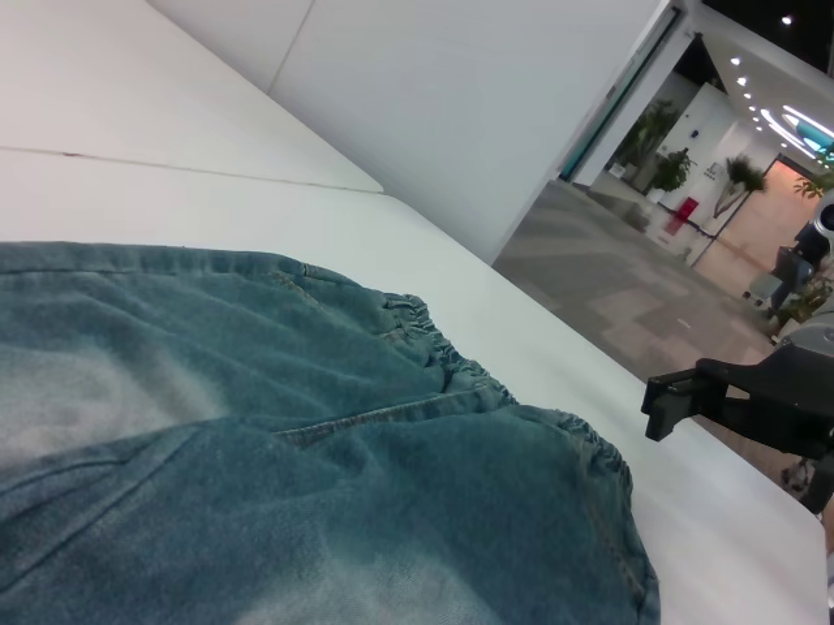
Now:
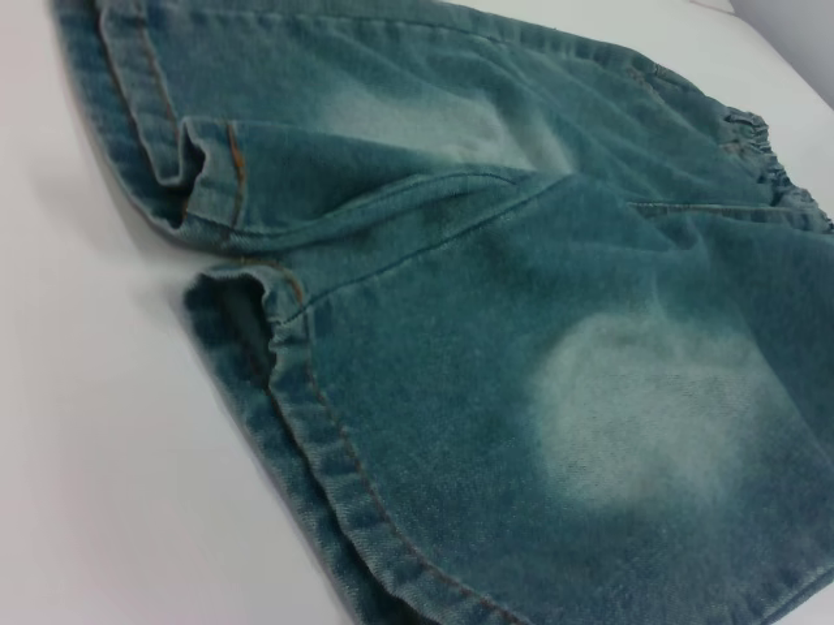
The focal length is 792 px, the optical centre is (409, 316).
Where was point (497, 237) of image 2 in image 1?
[97, 549]
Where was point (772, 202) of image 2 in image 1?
[443, 386]
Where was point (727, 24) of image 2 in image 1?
[379, 204]
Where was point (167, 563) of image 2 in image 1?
out of view
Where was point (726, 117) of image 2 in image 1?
[384, 305]
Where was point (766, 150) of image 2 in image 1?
[430, 328]
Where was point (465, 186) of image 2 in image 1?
[39, 496]
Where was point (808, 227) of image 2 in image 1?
[482, 405]
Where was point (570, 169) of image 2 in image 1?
[214, 407]
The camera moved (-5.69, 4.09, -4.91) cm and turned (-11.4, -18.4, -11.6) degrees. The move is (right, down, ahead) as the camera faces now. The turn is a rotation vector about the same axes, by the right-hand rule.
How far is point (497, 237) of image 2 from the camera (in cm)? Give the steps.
Same point in image 1: (97, 549)
Lens distortion: small
With the camera's turn undone = (97, 549) rotated by (11.4, 18.4, 11.6) degrees = (350, 339)
Shift in x = 350 - 497 = -147 px
Pixels from centre = 350 - 409 = -59 px
Depth = (focal length · move right - pixels from centre · move ahead) / shift = (792 · (-5.69) - (-59) · (-4.91)) / (-147) = (-4506.48 - 289.69) / (-147) = -4796.17 / (-147) = 32.6 cm
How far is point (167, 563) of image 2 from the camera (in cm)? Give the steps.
Same point in image 1: out of view, so can't triangulate
Depth by eye ≈ 20.2 cm
